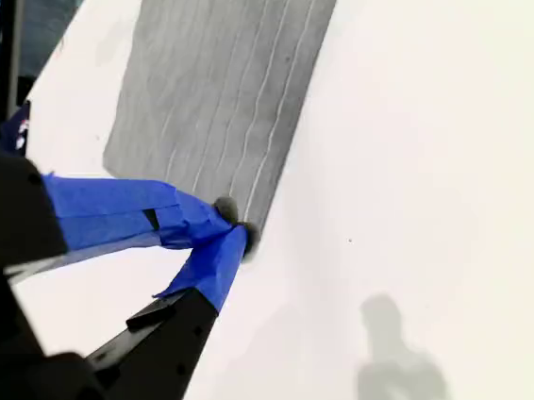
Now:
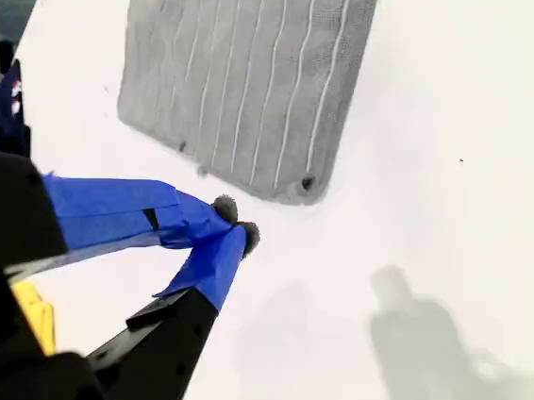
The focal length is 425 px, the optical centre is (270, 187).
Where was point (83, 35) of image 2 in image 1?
[84, 87]
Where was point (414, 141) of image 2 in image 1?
[325, 218]
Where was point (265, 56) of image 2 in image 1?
[225, 129]
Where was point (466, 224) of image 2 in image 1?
[356, 293]
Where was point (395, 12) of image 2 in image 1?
[321, 110]
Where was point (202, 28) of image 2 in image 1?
[180, 98]
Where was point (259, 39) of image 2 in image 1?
[222, 114]
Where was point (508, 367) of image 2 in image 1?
out of view
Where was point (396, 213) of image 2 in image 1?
[308, 278]
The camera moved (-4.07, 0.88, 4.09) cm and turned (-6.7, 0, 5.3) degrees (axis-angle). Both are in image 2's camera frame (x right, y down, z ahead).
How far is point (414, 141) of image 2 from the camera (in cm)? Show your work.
In image 1: (325, 218)
Lens distortion: small
With the camera's turn undone = (325, 218) rotated by (6.7, 0, -5.3) degrees = (325, 163)
Parallax in x = 325 - 414 = -89 px
Pixels from centre = 325 - 270 = 55 px
Depth = (focal length × move right - pixels from centre × move ahead) / parallax = (425 × (-4.07) - 55 × 4.09) / (-89) = (-1729.75 - 224.95) / (-89) = -1954.7 / (-89) = 22.0 cm
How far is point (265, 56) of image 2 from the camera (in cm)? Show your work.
In image 1: (225, 129)
Lens distortion: small
With the camera's turn undone = (225, 129) rotated by (6.7, 0, -5.3) degrees = (216, 82)
Parallax in x = 216 - 265 = -49 px
Pixels from centre = 216 - 270 = -54 px
Depth = (focal length × move right - pixels from centre × move ahead) / parallax = (425 × (-4.07) - (-54) × 4.09) / (-49) = (-1729.75 - (-220.86)) / (-49) = -1508.89 / (-49) = 30.8 cm
